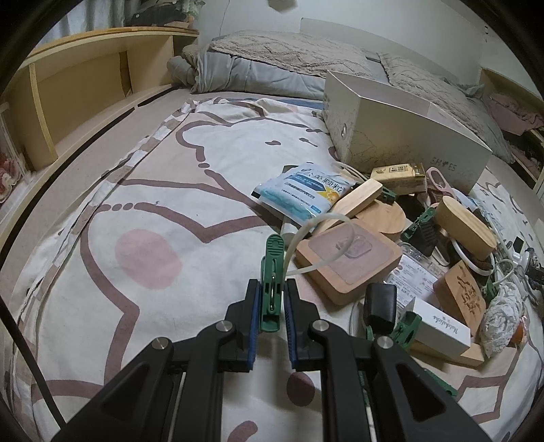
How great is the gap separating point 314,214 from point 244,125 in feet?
0.92

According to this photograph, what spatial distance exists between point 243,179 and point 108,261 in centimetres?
16.5

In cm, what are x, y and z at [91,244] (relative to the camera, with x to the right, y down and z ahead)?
(-15.6, 1.0, 13.3)

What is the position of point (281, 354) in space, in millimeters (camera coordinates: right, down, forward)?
(7, 75, 114)

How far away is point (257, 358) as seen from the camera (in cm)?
11.1

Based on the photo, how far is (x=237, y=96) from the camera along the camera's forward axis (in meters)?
0.58

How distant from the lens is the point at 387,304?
0.388 ft

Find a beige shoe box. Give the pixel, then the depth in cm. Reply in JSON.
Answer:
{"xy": [405, 136], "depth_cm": 22.5}

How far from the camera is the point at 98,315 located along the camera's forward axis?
0.10 m

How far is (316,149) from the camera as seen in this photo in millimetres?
315

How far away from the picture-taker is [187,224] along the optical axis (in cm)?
17.2

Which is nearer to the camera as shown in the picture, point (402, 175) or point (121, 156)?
point (402, 175)

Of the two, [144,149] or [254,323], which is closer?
[254,323]

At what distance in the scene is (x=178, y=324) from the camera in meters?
0.12

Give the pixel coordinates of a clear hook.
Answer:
[358, 247]

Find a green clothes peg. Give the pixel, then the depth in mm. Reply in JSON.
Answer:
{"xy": [273, 272], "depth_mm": 108}

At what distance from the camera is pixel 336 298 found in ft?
0.43

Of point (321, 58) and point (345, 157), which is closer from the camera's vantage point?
point (345, 157)

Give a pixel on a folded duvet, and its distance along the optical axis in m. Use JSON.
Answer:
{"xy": [272, 65], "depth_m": 0.581}

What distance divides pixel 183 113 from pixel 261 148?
200 millimetres

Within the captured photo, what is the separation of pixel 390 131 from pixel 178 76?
841 mm
